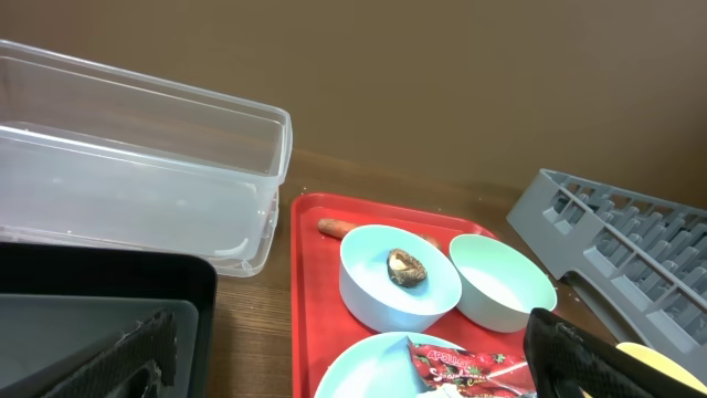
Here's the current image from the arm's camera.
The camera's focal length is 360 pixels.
* **the spot at (611, 98) distance from lens:** 61 centimeters
* **depth reading for the spot at (230, 143):** 44 centimeters
* **the spot at (454, 184) depth (from camera):** 67 centimeters
